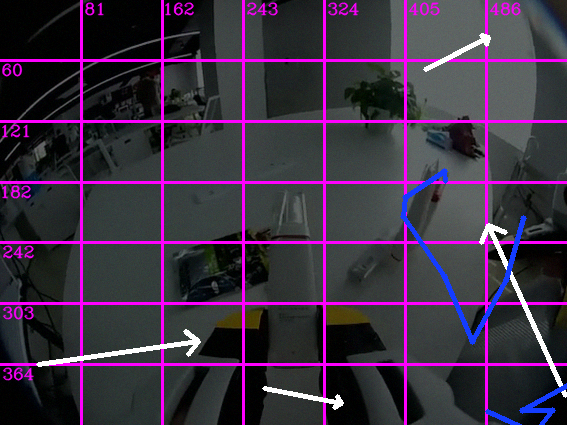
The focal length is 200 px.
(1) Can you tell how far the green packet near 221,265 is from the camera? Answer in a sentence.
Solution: The camera is separated from the green packet near 221,265 by 31.2 cm.
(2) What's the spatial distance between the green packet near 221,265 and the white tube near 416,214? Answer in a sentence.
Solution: The Euclidean distance from the green packet near 221,265 to the white tube near 416,214 measures 29.4 cm.
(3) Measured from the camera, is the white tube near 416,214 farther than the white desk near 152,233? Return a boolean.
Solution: False
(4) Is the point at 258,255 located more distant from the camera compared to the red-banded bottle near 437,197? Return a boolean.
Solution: True
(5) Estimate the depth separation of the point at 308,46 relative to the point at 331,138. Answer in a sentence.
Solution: The depth of the point at 308,46 minus the depth of the point at 331,138 comes out to 148.0 cm.
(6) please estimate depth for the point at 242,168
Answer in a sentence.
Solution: The camera depth at the point at 242,168 is 58.4 cm.
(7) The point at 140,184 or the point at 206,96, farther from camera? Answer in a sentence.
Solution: Of the point at 140,184 and the point at 206,96, the more distant from the viewpoint is the point at 206,96.
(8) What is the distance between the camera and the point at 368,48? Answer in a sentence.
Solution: From where the picture was taken, the point at 368,48 is about 169.1 cm away.
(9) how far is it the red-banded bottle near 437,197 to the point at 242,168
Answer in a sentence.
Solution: The distance of the red-banded bottle near 437,197 from the point at 242,168 is about 50.6 cm.
